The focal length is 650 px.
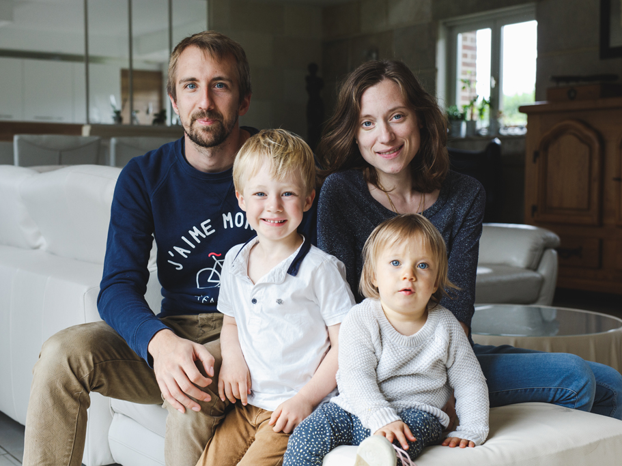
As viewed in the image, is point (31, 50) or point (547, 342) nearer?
point (547, 342)

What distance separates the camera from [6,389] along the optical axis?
6.35 ft

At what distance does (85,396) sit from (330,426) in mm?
523

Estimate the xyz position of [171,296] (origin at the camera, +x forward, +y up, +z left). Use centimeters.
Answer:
(152, -15, 33)

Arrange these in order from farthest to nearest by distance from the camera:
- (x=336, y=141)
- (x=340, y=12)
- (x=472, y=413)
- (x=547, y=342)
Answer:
(x=340, y=12), (x=547, y=342), (x=336, y=141), (x=472, y=413)

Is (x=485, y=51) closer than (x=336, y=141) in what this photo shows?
No

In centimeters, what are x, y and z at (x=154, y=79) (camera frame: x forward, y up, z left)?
(726, 173, 176)

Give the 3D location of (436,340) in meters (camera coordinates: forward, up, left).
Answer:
(1.11, -0.18, -0.21)

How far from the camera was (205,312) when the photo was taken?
1.49m

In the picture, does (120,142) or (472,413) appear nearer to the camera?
(472,413)

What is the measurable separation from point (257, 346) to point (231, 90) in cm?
63

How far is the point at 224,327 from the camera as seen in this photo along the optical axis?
129cm

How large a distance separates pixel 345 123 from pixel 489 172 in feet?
13.1

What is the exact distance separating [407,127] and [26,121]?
6.66 m

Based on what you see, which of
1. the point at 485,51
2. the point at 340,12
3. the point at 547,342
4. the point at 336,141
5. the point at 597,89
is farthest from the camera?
the point at 340,12

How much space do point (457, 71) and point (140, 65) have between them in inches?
134

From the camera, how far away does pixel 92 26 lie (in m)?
6.89

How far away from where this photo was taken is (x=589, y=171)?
4.06 metres

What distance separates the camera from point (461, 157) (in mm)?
5054

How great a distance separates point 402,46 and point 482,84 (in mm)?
998

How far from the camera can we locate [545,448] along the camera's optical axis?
3.50 feet

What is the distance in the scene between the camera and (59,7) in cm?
662

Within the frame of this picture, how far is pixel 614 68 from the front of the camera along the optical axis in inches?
185
